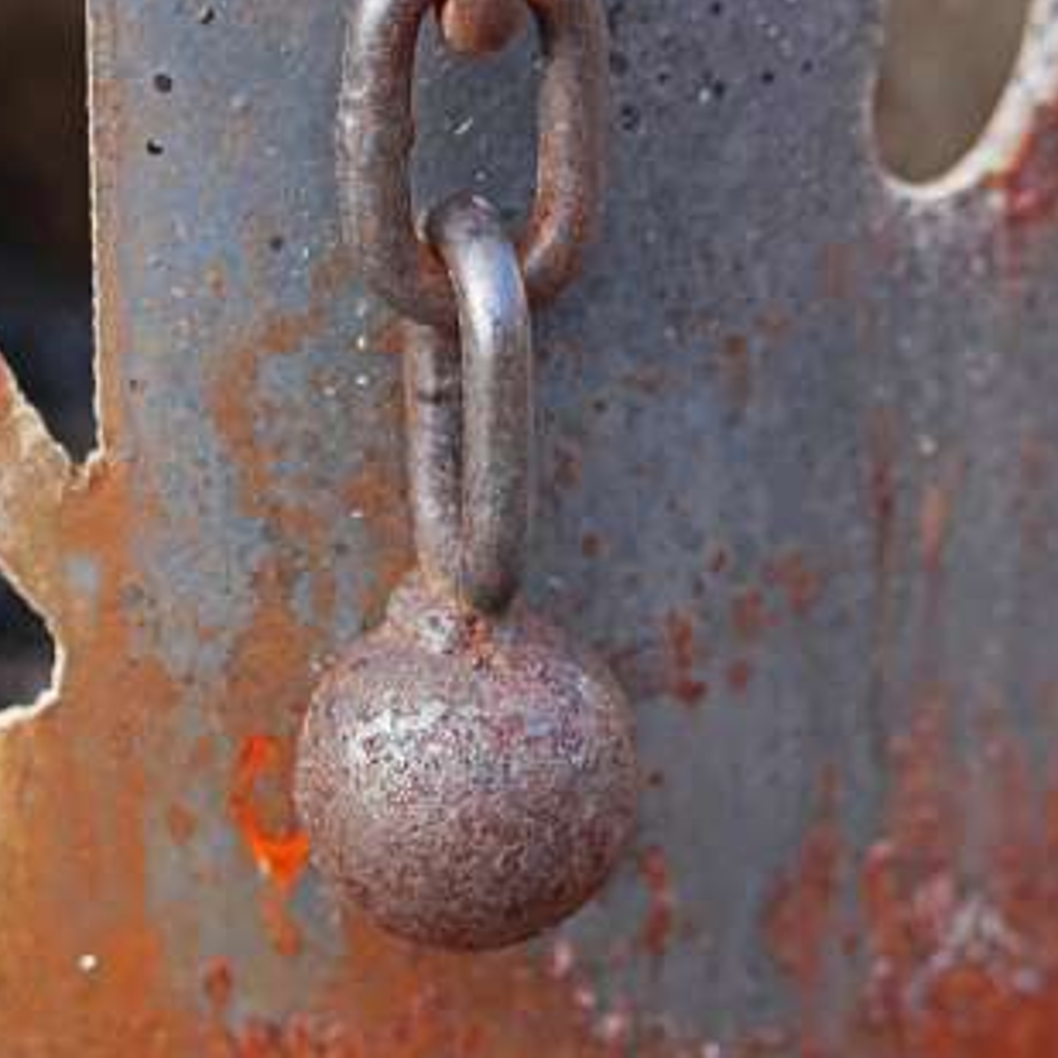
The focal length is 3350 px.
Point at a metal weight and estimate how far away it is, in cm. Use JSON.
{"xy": [467, 669], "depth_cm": 39.9}
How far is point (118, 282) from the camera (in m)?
0.437
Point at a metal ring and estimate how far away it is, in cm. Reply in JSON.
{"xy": [474, 412], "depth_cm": 38.4}
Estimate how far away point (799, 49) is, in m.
0.451
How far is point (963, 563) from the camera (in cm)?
49.2
